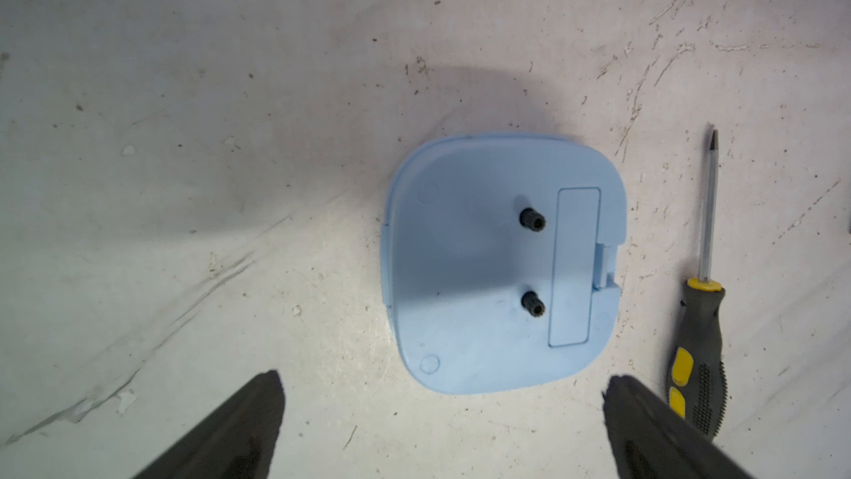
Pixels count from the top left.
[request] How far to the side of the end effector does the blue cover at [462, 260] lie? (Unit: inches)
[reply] Right 0.2 inches.
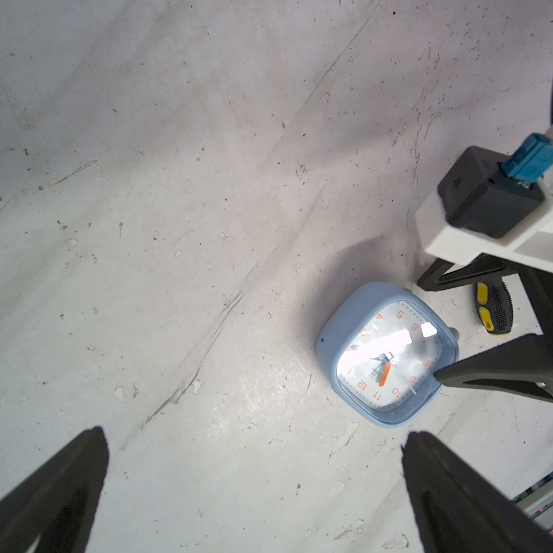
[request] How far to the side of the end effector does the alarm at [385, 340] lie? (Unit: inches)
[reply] Right 3.8 inches.
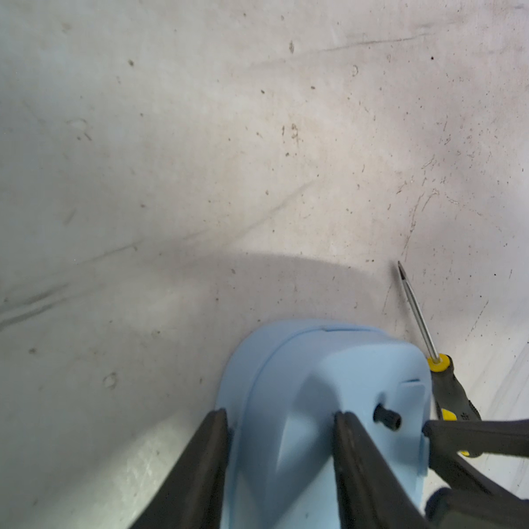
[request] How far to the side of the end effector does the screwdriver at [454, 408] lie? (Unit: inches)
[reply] Right 4.6 inches.
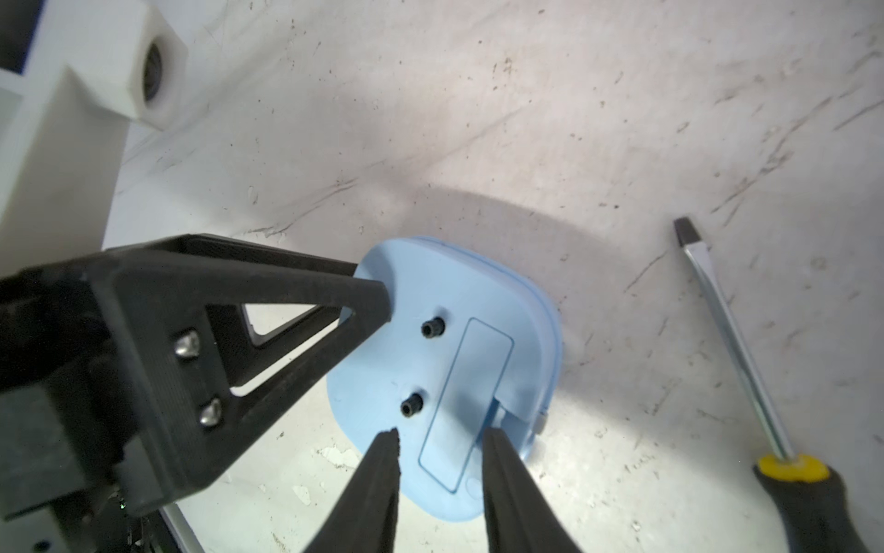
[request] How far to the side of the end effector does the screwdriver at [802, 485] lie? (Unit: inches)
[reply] Right 4.0 inches.
